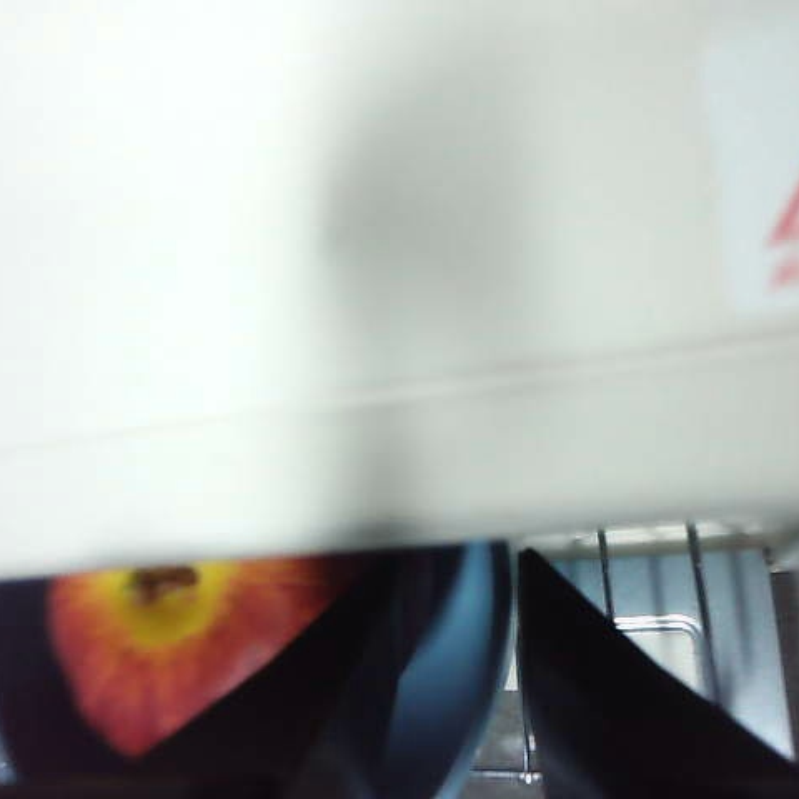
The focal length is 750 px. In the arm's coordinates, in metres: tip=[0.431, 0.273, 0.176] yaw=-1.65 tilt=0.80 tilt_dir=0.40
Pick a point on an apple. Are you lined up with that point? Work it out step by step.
Apple: pixel (152, 645)
Where the gripper would land if lowered vertically: (462, 577)
Offset right in the picture ~ -0.050 m
Offset up in the picture ~ -0.011 m
Picture right, in the arm's axes = (cos(yaw), sin(yaw)) = (cos(-1.65), sin(-1.65)) = (-0.079, -0.997)
Picture up, in the arm's axes = (-sin(yaw), cos(yaw)) = (0.997, -0.079)
Move = offset right * picture right + offset up * picture up = -0.050 * (-0.079, -0.997) + (-0.011) * (0.997, -0.079) = (-0.007, 0.051) m
Goal = tip + move = (0.431, 0.273) + (-0.007, 0.051) = (0.424, 0.324) m
Length of the move = sqrt((-0.007)**2 + 0.051**2) = 0.051 m
Lined up (within 0.02 m)? 0.051 >= 0.02, so no
